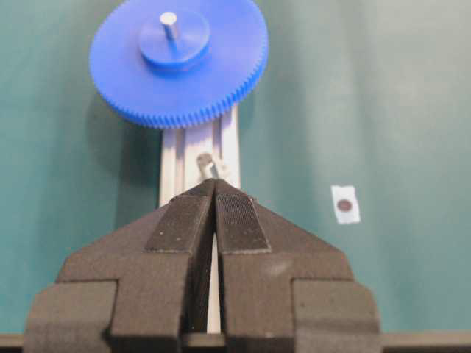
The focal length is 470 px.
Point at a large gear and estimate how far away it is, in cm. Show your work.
Position in the image: (165, 82)
Edge pixels: (90, 64), (266, 64)
Apparent span = 266 - 90 = 176 px
Physical span ~ 15.5 cm
Depth = focal length * physical span / apparent span = 470 * 15.5 / 176 = 41.4 cm
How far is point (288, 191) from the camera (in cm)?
39.0
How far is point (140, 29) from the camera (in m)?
0.42
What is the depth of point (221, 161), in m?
0.37
